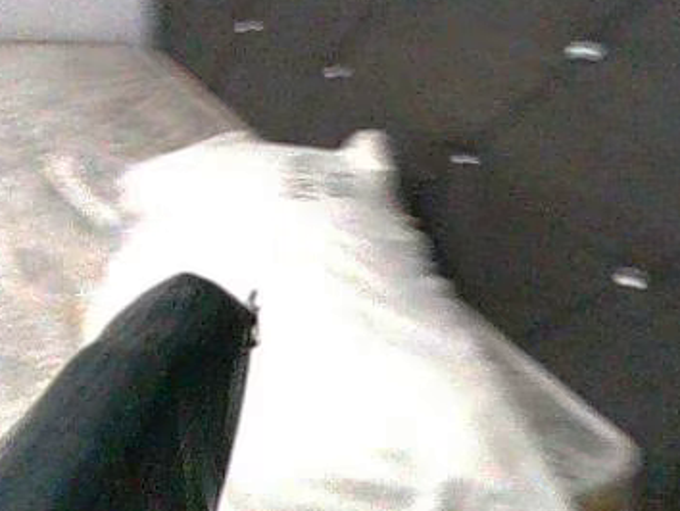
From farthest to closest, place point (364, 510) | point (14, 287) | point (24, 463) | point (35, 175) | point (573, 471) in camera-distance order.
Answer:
point (35, 175) → point (14, 287) → point (573, 471) → point (364, 510) → point (24, 463)

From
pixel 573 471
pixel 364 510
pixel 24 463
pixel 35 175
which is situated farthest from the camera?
pixel 35 175

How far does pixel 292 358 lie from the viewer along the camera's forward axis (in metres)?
0.546

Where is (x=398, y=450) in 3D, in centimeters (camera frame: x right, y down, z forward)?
(3.9, 12.9, 50.9)

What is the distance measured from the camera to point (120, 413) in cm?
7.0

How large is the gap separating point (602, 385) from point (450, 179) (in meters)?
0.301

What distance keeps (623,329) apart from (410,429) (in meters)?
0.331

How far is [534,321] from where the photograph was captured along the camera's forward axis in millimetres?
844

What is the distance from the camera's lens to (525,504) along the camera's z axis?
513 mm

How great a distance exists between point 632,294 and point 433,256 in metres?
0.292

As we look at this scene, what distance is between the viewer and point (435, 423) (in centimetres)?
52.4

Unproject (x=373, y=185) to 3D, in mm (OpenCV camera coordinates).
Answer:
(37, -73, 837)

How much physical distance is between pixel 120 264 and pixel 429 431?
31.3 cm

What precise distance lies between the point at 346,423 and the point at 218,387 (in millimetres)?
437

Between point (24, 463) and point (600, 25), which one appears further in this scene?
point (600, 25)

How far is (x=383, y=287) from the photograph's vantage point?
0.630 m

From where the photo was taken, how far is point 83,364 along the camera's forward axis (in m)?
0.077

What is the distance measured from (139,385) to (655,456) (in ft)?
2.501

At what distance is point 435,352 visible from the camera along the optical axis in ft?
1.885

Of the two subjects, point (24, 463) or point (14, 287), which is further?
point (14, 287)

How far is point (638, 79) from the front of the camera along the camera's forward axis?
0.694 meters

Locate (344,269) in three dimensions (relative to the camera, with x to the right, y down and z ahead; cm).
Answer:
(0.5, 1.3, 63.9)

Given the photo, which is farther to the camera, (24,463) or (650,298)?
(650,298)
